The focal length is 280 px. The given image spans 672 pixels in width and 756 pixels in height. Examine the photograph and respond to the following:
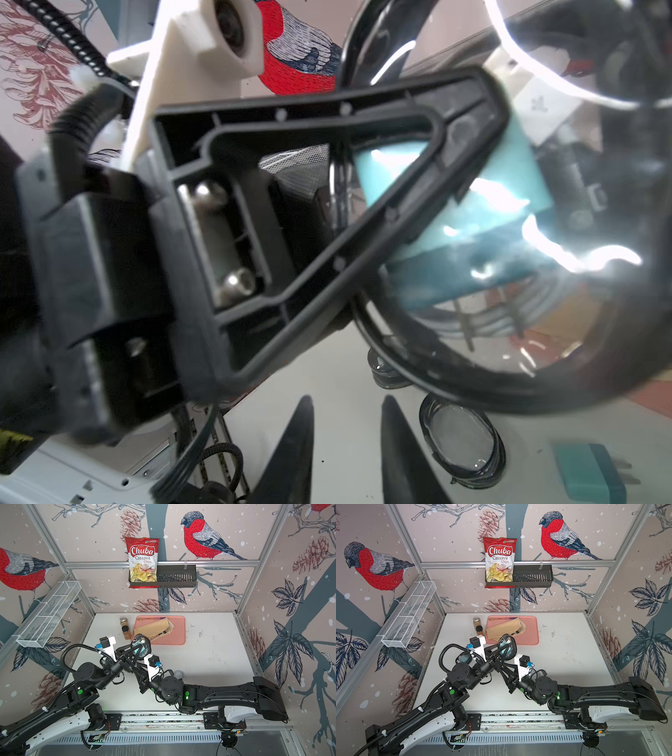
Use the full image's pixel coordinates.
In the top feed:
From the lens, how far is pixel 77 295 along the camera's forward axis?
0.197 feet

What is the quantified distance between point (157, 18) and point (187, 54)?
16 millimetres

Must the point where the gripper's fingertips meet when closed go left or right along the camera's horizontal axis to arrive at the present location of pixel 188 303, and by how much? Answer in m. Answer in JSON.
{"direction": "left", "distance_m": 0.037}

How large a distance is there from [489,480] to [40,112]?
730 mm

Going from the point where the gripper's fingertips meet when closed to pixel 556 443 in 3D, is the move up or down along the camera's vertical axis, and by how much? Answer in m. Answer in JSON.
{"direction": "down", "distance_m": 0.157}

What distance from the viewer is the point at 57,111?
42.3 centimetres

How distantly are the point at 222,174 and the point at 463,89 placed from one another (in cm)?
5.7

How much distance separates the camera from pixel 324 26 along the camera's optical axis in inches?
24.71

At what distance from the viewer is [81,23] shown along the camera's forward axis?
425mm

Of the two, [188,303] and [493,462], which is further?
[493,462]

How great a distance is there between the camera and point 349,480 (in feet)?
1.229

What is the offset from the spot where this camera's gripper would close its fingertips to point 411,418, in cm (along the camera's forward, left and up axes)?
(31.4, -10.7, -17.7)

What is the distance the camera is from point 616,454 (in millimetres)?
290

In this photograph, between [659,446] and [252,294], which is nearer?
[252,294]

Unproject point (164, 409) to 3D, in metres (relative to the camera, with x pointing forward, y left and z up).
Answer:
(0.063, 0.037, -0.032)

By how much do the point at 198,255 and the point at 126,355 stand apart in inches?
0.97

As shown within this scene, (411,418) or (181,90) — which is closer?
(181,90)

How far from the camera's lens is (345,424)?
44.5cm

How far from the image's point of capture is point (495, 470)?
30.0 cm

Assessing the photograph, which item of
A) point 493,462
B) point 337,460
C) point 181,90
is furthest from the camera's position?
point 337,460

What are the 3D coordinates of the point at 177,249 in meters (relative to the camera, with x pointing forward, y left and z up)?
(0.065, 0.035, 0.001)

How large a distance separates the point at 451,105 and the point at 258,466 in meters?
0.529

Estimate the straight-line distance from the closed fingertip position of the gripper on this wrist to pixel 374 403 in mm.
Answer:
403

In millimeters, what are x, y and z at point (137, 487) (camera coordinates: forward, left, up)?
(275, 186, -207)

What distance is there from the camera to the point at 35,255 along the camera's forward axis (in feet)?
0.215

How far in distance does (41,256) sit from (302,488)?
0.262 feet

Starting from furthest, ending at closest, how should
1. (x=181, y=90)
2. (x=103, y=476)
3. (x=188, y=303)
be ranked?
(x=103, y=476) → (x=181, y=90) → (x=188, y=303)
